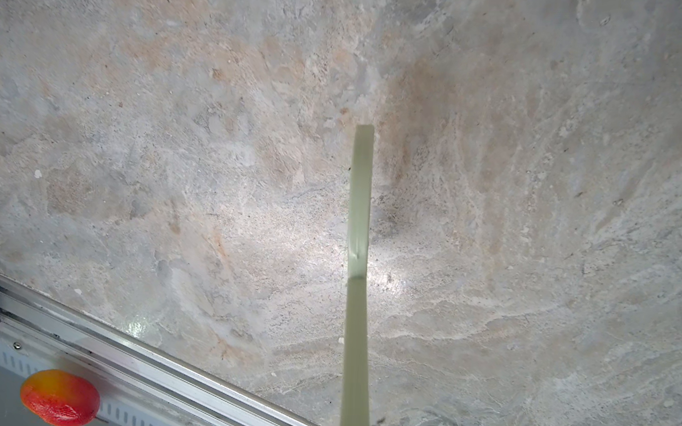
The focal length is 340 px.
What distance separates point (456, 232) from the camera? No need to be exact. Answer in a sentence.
From the lens, point (456, 232) is about 24cm away.
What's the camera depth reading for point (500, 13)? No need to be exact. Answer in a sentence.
Point (500, 13) lies at roughly 20cm from the camera.
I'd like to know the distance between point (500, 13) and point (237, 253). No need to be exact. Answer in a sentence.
The distance from point (500, 13) to point (237, 253) is 24cm.
